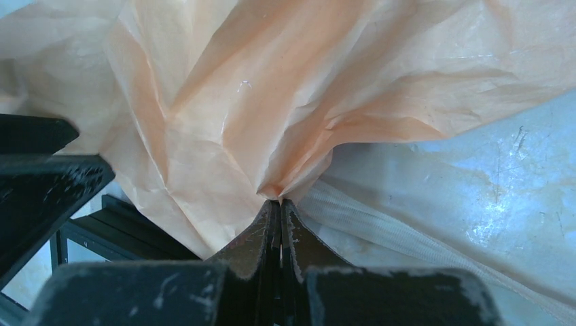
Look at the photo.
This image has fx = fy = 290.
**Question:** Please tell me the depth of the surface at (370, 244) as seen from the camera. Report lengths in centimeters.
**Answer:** About 15.1 cm.

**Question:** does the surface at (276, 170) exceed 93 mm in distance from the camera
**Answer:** yes

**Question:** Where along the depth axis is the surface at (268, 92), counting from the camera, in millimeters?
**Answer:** Around 146 mm.

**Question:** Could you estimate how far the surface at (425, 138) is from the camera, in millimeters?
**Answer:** Looks like 127 mm.

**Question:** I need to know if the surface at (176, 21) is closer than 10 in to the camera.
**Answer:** yes

